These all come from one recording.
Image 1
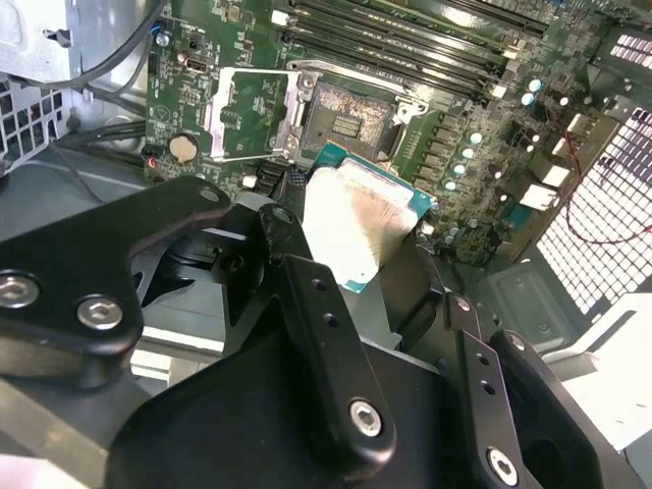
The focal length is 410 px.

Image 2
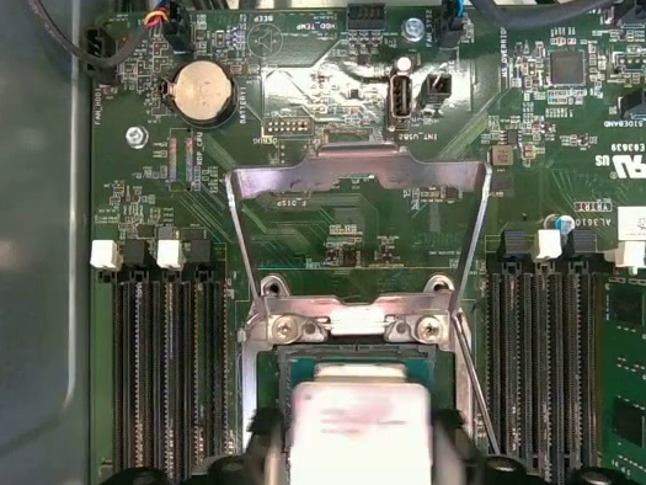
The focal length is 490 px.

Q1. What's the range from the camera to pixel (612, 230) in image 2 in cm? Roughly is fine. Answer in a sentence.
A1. The camera sees pixel (612, 230) in image 2 at a depth of 16 cm.

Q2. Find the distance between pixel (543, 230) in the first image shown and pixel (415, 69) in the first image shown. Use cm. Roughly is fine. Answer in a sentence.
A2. The real-world distance between pixel (543, 230) in the first image shown and pixel (415, 69) in the first image shown is approximately 15 cm.

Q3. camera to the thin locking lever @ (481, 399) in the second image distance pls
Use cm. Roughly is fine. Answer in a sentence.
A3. From the look of it, the thin locking lever @ (481, 399) in the second image is 16 cm from the camera.

